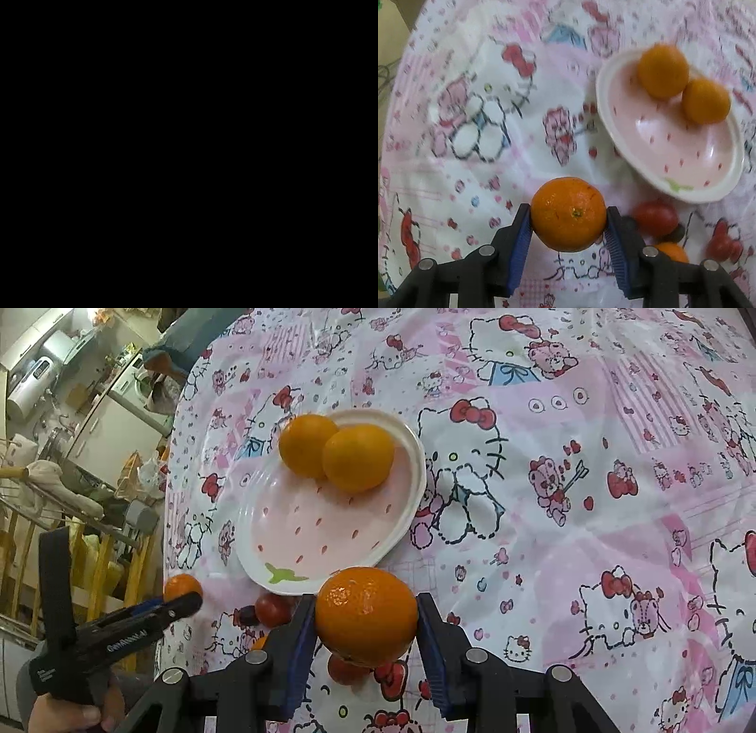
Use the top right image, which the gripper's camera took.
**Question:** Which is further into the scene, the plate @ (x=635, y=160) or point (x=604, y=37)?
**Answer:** point (x=604, y=37)

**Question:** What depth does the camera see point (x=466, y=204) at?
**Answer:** about 15.0 cm

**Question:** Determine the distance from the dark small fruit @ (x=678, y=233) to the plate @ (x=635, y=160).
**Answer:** about 8.0 cm

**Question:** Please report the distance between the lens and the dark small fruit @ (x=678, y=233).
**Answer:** about 16.3 cm

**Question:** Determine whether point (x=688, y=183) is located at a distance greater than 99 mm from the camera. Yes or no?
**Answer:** yes

